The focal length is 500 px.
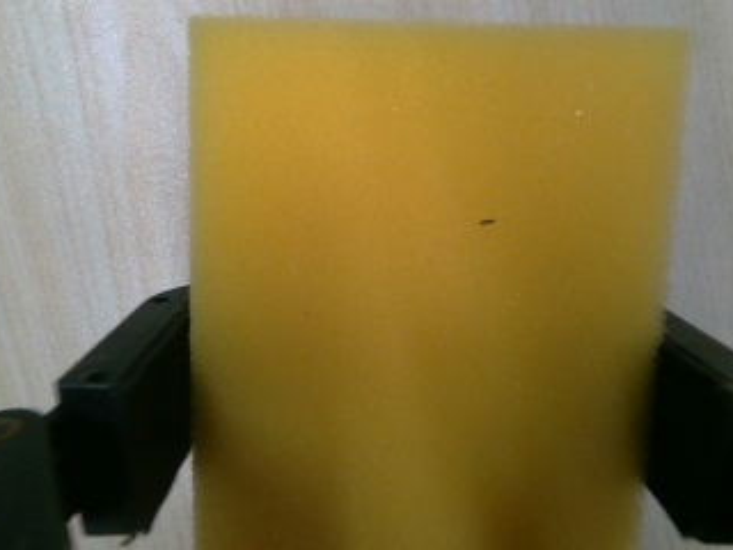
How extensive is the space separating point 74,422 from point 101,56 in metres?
0.078

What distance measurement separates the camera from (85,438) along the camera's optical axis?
0.194 feet

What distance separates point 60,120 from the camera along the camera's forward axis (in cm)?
10.1

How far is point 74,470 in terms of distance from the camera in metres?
0.060

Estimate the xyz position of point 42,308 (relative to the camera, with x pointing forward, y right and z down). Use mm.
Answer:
(106, -72, 7)

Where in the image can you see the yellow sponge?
(434, 276)

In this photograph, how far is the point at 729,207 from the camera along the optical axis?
108 mm

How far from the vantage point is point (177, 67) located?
0.100 m

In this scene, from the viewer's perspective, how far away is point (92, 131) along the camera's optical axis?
0.333ft

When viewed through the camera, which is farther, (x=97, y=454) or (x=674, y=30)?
(x=674, y=30)

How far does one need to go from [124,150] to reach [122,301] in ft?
0.106

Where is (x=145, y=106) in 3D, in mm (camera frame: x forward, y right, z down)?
(101, -46, -35)

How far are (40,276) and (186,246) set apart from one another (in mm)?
33

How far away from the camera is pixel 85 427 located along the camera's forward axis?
0.193ft

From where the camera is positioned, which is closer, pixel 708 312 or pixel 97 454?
pixel 97 454

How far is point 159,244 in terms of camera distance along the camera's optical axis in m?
0.105

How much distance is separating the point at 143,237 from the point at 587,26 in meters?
0.100
